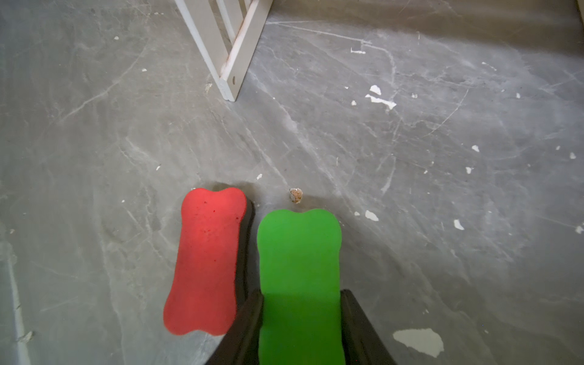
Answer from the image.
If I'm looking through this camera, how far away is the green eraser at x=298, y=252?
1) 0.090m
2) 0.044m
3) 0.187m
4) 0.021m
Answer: 1
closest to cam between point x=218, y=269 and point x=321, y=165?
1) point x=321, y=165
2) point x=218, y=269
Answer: 2
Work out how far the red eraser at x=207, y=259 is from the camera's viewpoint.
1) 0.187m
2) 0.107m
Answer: 2
